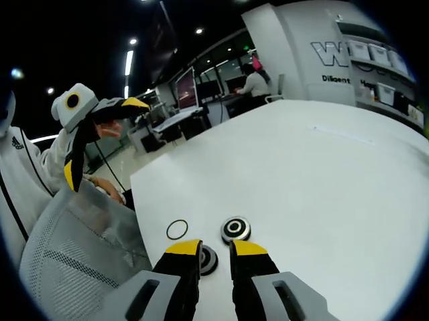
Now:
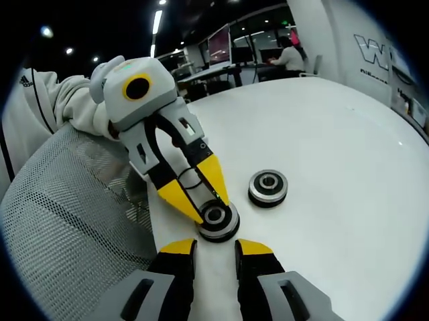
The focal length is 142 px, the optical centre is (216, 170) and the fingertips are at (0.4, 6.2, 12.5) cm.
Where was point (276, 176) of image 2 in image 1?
[240, 221]
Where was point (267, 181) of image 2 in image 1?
[233, 226]
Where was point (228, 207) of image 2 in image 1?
[206, 250]
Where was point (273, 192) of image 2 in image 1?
[239, 233]
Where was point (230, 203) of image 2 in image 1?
[207, 247]
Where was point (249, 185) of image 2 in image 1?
[221, 231]
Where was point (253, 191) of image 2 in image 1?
[224, 236]
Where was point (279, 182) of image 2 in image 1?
[242, 226]
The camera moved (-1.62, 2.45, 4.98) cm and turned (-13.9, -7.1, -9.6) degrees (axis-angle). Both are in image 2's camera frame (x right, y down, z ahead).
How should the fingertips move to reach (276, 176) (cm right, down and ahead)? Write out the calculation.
In image 1: (240, 221)
Lens distortion: too large to triangulate
Estimated depth ≈ 14.3 cm
Right of the camera ≈ 6.5 cm
Down from the camera ≈ 0.6 cm
From the fingertips = (right, down, depth) - fingertips = (6.5, 0.6, 14.3) - (0.4, 6.2, 12.5) = (6.1, -5.6, 1.8) cm
Would closing now pinch that exact spot? no
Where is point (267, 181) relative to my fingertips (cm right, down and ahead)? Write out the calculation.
In image 1: (233, 226)
Lens distortion: small
Corrected for the turn = (233, 226) rotated by (13.9, 7.1, 9.6) degrees = (243, 193)
Disparity in x = 243 - 267 = -24 px
Pixels from centre = 243 - 216 = 27 px
Depth = (focal length × move right - pixels from centre × move ahead) / disparity = (142 × (-1.62) - 27 × 4.98) / (-24) = (-230.04 - 134.46) / (-24) = -364.5 / (-24) = 15.2 cm
Right of the camera ≈ 5.8 cm
Down from the camera ≈ 1.3 cm
From the fingertips = (right, down, depth) - fingertips = (5.8, 1.3, 15.2) - (0.4, 6.2, 12.5) = (5.4, -4.9, 2.7) cm
Would closing now pinch that exact spot? no
